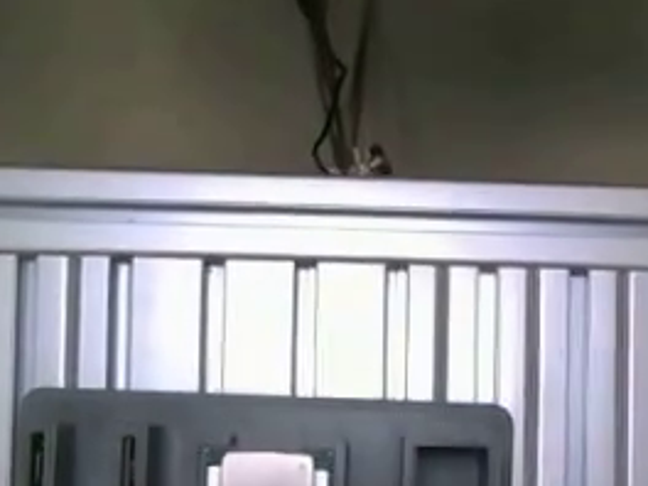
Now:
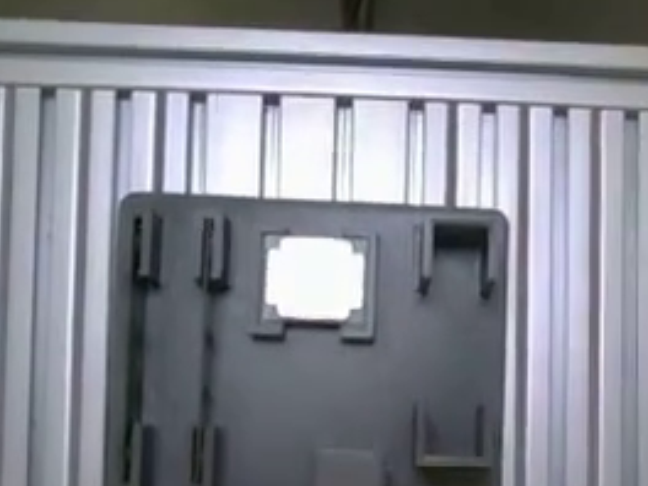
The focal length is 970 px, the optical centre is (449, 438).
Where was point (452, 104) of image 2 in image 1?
[442, 266]
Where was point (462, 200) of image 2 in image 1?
[455, 391]
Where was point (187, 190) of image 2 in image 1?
[108, 382]
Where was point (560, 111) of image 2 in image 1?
[578, 273]
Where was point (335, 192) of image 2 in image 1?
[294, 383]
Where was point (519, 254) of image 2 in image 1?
[525, 461]
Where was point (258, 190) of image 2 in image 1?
[198, 381]
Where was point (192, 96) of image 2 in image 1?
[114, 260]
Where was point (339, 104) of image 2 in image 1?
[300, 267]
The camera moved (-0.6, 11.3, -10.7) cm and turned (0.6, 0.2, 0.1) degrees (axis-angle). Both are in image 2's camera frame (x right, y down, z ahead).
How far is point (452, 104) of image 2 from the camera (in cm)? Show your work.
Same point in image 1: (442, 266)
Lens distortion: small
Corrected for the turn = (442, 266) rotated by (-0.6, -0.2, -0.1) degrees = (438, 276)
Shift in y = 276 - 104 = 172 px
Pixels from centre = 276 - 438 = -162 px
Depth = (focal length · move down - pixels from centre · move ahead) / shift = (970 · 11.3 - (-162) · (-10.7)) / 172 = (10961 - 1733.4) / 172 = 9227.6 / 172 = 53.6 cm
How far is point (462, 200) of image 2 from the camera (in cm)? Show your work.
Same point in image 1: (455, 391)
Lens distortion: small
Corrected for the turn = (455, 391) rotated by (-0.6, -0.2, -0.1) degrees = (452, 401)
Shift in y = 401 - 200 = 201 px
Pixels from centre = 401 - 438 = -37 px
Depth = (focal length · move down - pixels from centre · move ahead) / shift = (970 · 11.3 - (-37) · (-10.7)) / 201 = (10961 - 395.9) / 201 = 10565.1 / 201 = 52.6 cm
